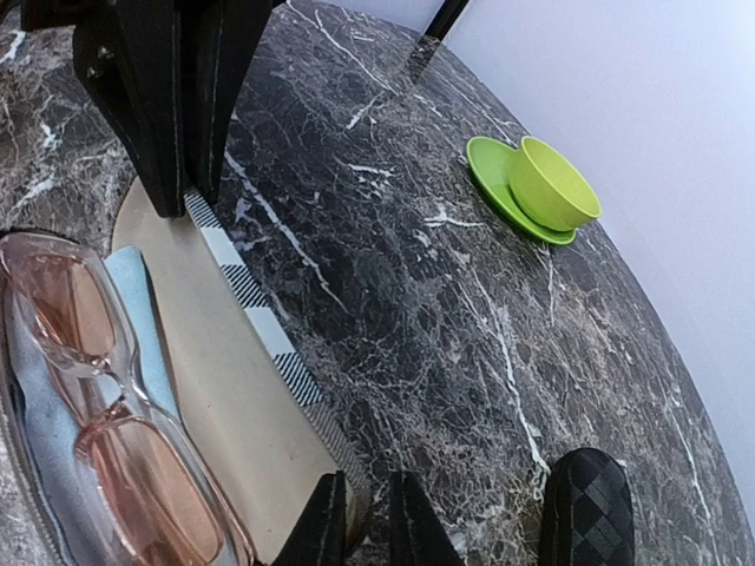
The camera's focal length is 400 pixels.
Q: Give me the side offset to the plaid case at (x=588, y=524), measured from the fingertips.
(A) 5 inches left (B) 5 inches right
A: (B) 5 inches right
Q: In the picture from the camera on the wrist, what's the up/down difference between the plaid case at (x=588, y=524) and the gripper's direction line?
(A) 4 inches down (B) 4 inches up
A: (A) 4 inches down
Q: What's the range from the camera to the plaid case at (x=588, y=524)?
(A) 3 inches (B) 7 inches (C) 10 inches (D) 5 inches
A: (B) 7 inches
